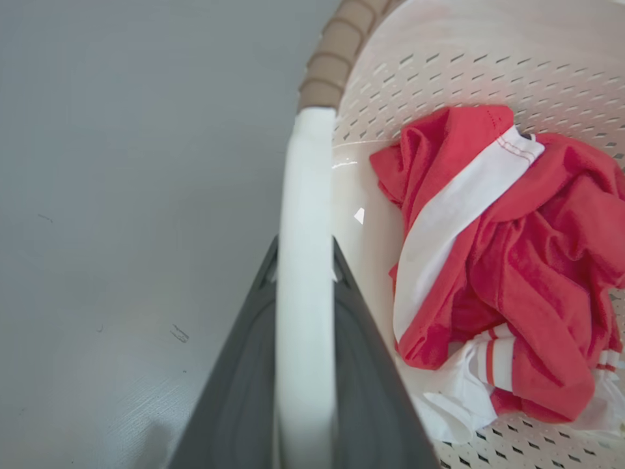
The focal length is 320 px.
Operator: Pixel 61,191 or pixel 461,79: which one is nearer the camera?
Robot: Pixel 461,79.
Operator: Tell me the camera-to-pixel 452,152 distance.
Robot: Roughly 17.5 cm.
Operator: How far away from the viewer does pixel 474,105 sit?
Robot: Roughly 19.3 cm.
